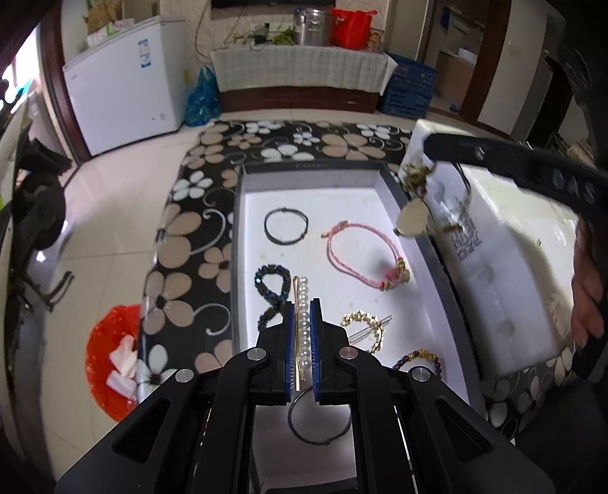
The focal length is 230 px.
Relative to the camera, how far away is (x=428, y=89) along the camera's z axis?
1315 mm

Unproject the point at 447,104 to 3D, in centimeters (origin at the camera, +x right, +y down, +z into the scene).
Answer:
(185.9, -190.5, 215.3)

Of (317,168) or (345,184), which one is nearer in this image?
(317,168)

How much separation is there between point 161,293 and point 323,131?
0.352 m

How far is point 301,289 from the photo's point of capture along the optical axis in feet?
0.447

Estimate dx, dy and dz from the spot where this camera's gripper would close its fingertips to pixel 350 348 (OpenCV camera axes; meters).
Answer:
(0.017, 0.001, -0.051)

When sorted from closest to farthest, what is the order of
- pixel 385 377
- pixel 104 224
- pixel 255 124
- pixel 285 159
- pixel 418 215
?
pixel 385 377 < pixel 418 215 < pixel 285 159 < pixel 255 124 < pixel 104 224

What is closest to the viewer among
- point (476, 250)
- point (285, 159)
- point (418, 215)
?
point (418, 215)

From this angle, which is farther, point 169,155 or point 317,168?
point 169,155

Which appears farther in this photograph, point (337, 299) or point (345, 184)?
point (345, 184)

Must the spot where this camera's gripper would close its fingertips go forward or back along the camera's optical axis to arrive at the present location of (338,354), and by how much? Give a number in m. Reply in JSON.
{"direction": "back", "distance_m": 0.055}

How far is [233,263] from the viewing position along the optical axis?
6.53 inches

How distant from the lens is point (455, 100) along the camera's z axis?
6.613 feet

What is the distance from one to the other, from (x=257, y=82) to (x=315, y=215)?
146.7 centimetres

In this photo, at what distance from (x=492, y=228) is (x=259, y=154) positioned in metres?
0.302

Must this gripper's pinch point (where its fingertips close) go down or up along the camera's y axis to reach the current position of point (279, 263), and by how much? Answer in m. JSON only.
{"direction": "up", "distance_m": 0.024}

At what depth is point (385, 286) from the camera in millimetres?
198

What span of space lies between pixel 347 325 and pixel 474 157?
0.151m

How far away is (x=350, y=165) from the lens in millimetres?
254

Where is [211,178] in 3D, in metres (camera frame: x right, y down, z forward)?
(-0.122, -0.097, 0.281)

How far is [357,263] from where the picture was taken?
0.215m

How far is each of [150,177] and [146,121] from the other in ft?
1.696

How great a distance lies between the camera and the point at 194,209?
24.7 cm

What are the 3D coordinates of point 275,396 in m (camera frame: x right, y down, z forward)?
(-0.009, 0.046, 0.064)

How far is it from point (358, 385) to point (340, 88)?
66.98 inches

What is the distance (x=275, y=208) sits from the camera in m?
0.249

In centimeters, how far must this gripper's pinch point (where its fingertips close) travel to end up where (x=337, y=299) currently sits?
6.9
